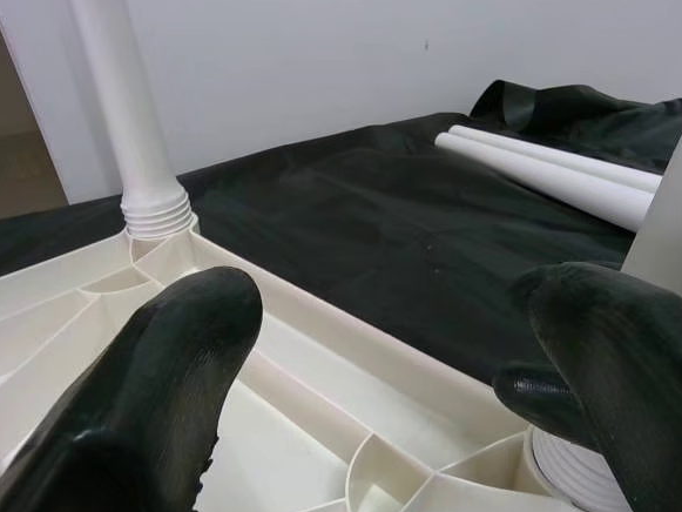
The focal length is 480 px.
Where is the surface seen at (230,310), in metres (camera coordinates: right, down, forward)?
(-0.020, 0.010, 0.086)

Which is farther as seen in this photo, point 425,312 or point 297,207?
point 297,207

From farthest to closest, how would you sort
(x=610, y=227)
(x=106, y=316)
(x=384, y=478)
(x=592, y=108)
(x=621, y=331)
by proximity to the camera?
1. (x=592, y=108)
2. (x=610, y=227)
3. (x=106, y=316)
4. (x=384, y=478)
5. (x=621, y=331)

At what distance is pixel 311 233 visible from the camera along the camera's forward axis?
478 millimetres

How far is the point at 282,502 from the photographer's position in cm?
21.8

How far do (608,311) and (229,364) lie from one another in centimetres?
6.5

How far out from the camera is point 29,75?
48.0 centimetres

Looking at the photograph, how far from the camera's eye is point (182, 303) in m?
0.080

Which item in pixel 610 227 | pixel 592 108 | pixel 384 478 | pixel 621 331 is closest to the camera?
pixel 621 331

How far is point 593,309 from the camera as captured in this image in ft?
0.255

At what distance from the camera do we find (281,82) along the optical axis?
0.620 metres

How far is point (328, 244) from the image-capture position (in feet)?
1.493

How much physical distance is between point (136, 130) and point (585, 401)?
0.361 meters

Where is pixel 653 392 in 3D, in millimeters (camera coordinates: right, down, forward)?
(43, 19, 63)

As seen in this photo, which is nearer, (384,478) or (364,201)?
(384,478)

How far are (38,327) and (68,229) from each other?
21.8 centimetres

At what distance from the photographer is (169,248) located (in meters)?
0.370

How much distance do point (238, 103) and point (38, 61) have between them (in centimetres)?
21.0

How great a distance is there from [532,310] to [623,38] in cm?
93.2

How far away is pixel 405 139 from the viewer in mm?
692

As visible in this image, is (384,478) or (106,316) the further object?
(106,316)

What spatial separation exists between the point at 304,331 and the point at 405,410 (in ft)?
0.304

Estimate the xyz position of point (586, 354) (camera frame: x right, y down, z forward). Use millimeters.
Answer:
(42, 17, 79)
